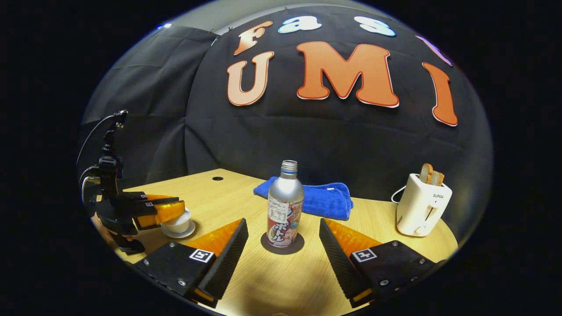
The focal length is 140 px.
Prompt: I'd like the distance from the camera to the point at (367,205). [cm] No need to be exact. Just the number.
Response: 41

Prompt: I'd like the distance from the camera to the point at (273,231). [cm] No need to be exact. Just the number.
Response: 21

Prompt: I'd like the distance from the camera to the point at (345,129). [cm] No need to be exact. Just the number.
Response: 41

Prompt: I'd like the distance from the camera to the point at (241,242). [cm] No need to be exact. Just the number.
Response: 11

Prompt: I'd like the distance from the camera to the point at (226,142). [cm] No need to be exact. Just the number.
Response: 65

